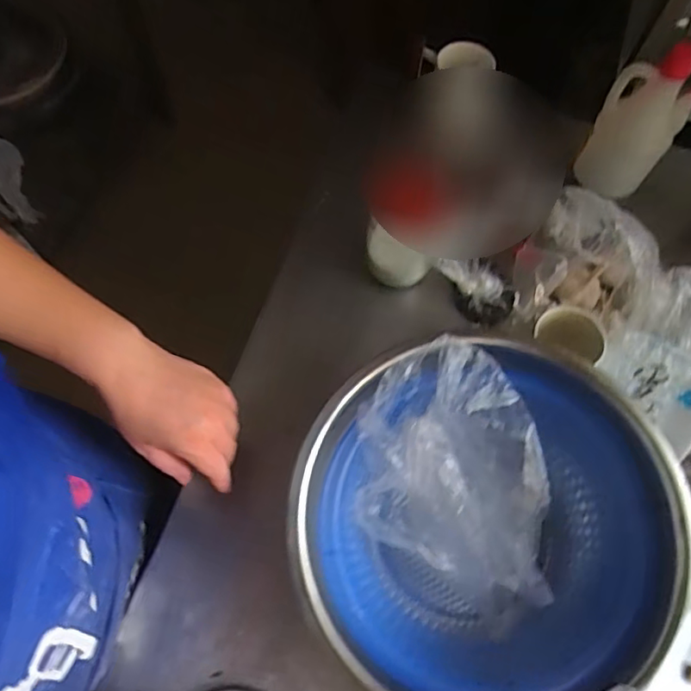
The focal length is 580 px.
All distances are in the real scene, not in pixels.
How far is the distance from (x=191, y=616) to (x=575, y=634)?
35.7cm

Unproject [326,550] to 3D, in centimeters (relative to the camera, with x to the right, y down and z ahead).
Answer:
(-1.6, 17.3, 48.5)

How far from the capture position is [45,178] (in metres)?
1.59

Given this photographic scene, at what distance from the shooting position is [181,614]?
562mm

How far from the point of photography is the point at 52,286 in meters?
0.44

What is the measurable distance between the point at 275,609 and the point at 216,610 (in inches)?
2.28

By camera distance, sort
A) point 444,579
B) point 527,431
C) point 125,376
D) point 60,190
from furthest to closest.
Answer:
point 60,190 > point 444,579 > point 527,431 > point 125,376

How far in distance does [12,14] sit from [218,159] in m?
0.69

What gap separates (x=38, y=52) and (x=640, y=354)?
1863 mm

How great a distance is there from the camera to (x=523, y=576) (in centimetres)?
53.9

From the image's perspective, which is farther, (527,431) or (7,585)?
(527,431)

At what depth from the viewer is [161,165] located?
172.5 centimetres

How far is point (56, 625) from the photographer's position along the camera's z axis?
1.235 ft

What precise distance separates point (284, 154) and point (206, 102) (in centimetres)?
30.6

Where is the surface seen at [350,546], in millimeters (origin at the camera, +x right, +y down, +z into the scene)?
(4, 183, 524)

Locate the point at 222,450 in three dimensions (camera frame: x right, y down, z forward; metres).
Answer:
(-0.106, 0.090, 0.495)

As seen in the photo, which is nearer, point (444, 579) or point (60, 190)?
point (444, 579)

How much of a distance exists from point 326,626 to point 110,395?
0.25 metres

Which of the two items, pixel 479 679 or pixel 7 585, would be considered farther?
pixel 479 679

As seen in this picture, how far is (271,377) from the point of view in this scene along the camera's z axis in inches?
26.41

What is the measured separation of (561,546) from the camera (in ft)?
1.89

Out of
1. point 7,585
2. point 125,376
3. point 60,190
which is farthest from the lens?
point 60,190

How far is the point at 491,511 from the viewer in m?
0.53
